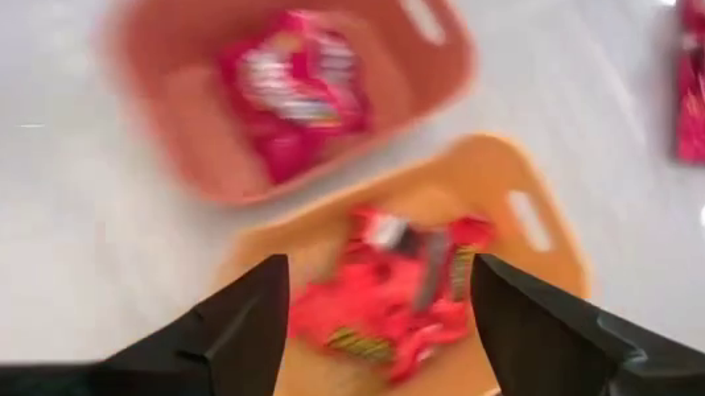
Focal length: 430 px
depth of the orange tray at pixel (177, 48)
(a) 10 cm
(b) 22 cm
(c) 15 cm
Answer: (b) 22 cm
do i go right to grab the yellow tray at pixel (527, 185)?
(a) No
(b) Yes
Answer: (b) Yes
How far in front of the end effector tip, along its axis, is the yellow tray at pixel (527, 185)?
(a) 22 cm
(b) 11 cm
Answer: (b) 11 cm
What lateral offset do the fingertips have to make up to be aligned with the orange tray at pixel (177, 48)?
(a) right 10 cm
(b) left 10 cm
Answer: (b) left 10 cm
What's the end-effector-frame vertical offset between the gripper's line and the orange tray at pixel (177, 48)?
(a) down 5 cm
(b) up 5 cm
Answer: (b) up 5 cm
